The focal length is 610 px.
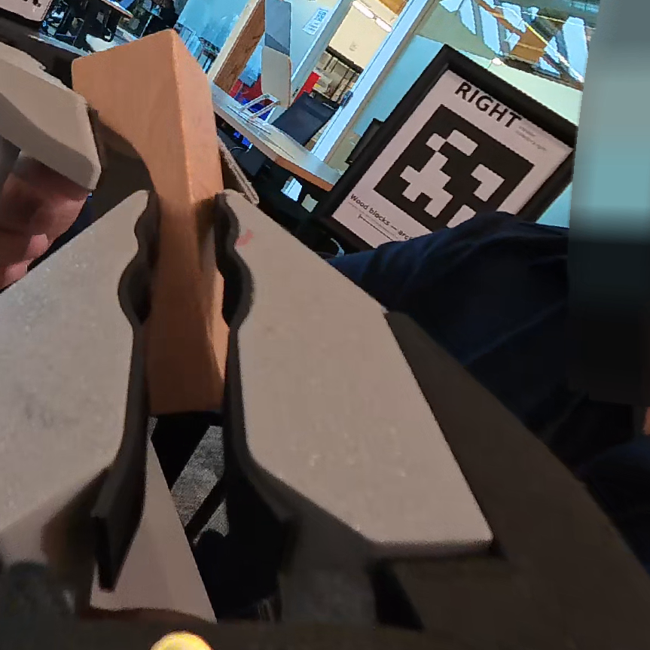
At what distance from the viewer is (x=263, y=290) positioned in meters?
0.100

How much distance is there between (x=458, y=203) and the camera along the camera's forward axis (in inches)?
35.74

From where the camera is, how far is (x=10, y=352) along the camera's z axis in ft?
0.262

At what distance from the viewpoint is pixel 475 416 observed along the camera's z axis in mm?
87

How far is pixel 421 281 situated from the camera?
0.519m

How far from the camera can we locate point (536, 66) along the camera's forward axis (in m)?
5.047
